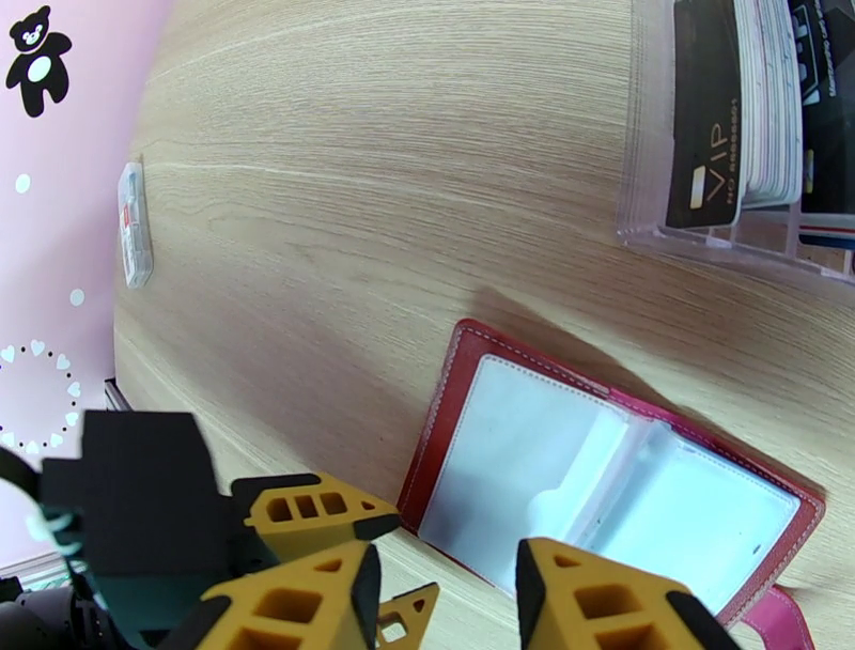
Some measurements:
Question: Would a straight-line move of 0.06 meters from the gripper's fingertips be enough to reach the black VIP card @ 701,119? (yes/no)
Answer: No

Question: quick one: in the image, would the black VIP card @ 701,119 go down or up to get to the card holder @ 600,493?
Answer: down

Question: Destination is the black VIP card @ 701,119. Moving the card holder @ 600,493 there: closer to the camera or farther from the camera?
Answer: closer

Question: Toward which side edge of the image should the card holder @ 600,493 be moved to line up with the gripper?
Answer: left

